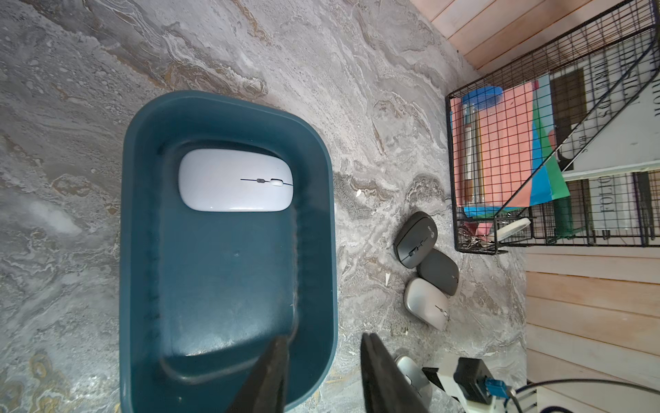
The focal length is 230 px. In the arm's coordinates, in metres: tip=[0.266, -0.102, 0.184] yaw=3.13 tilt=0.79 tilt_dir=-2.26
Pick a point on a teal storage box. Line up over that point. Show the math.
Teal storage box: at (229, 271)
Spot straight below the gripper: (235, 280)
Error right in the picture ≈ -0.008 m
Error up in the picture ≈ 0.010 m
Picture right, in the arm's axes = (cos(yaw), sin(yaw)) = (cos(3.13), sin(3.13)) = (-1.000, 0.012)
Picture up, in the arm's axes = (-sin(yaw), cos(yaw)) = (-0.012, -1.000)
Move = error right × picture right + error up × picture up = -0.008 × (-1.000, 0.012) + 0.010 × (-0.012, -1.000) = (0.008, -0.010) m
Target = tip + move = (0.266, -0.102) + (0.008, -0.010) = (0.274, -0.112) m
Length of the move = √(0.008² + (-0.010)²) = 0.013 m
Lined up to begin with (within 0.02 m)? 0.013 < 0.02, so yes
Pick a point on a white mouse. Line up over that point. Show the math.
White mouse: at (235, 181)
Spot straight below the gripper: (235, 280)
Error right in the picture ≈ -0.010 m
Error up in the picture ≈ 0.093 m
Picture right, in the arm's axes = (cos(yaw), sin(yaw)) = (cos(3.13), sin(3.13)) = (-1.000, 0.012)
Picture up, in the arm's axes = (-sin(yaw), cos(yaw)) = (-0.012, -1.000)
Move = error right × picture right + error up × picture up = -0.010 × (-1.000, 0.012) + 0.093 × (-0.012, -1.000) = (0.009, -0.093) m
Target = tip + move = (0.266, -0.102) + (0.009, -0.093) = (0.275, -0.195) m
Length of the move = √(0.009² + (-0.093)²) = 0.093 m
Lined up to begin with (within 0.02 m)? 0.093 ≥ 0.02, so no
